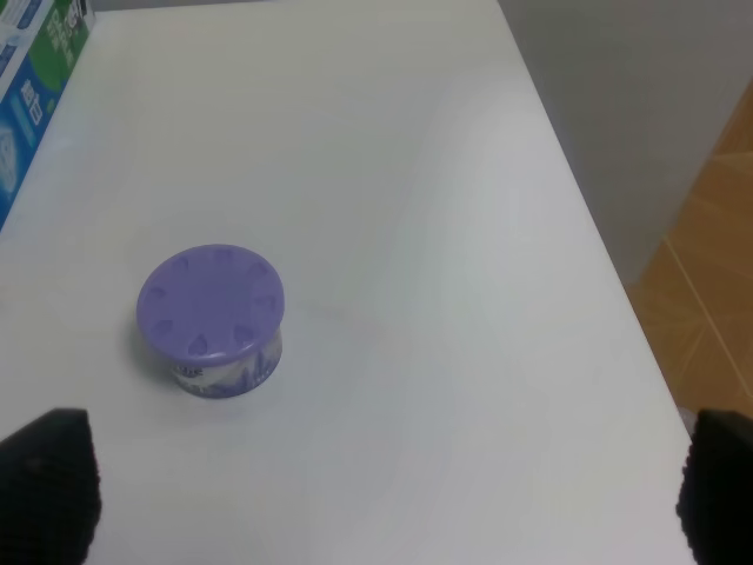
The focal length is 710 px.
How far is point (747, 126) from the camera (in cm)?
175.8
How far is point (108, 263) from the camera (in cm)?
47.2
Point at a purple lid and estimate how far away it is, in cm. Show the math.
Location: (210, 306)
Endpoints: (137, 306), (282, 306)
Apparent size = 282 − 137 = 145 px
True size ≈ 7.6 cm
Distance from the camera = focal length × true size ÷ apparent size = 710 × 7.6 ÷ 145 = 37.2 cm
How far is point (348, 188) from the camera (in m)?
0.517
